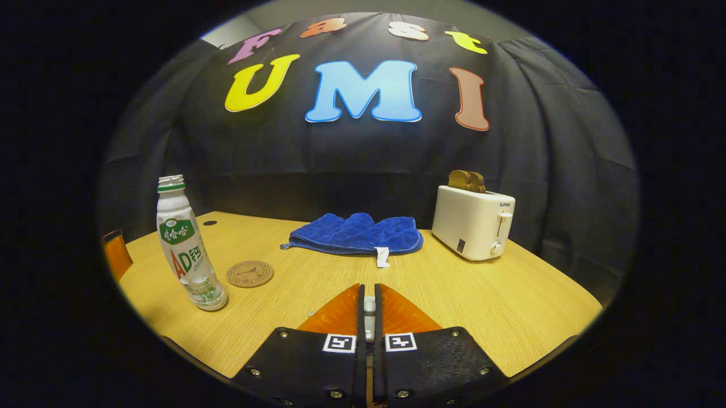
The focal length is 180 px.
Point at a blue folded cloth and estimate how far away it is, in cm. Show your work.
Position in the image: (354, 233)
Opposite edges: (290, 233), (420, 233)
Span in pixels = 420 - 290 = 130 px
True span ≈ 30.4 cm
Depth = focal length * true span / span in pixels = 180 * 30.4 / 130 = 42.1 cm
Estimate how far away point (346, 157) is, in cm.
52.9
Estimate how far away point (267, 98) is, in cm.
44.5
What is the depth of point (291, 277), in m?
0.254
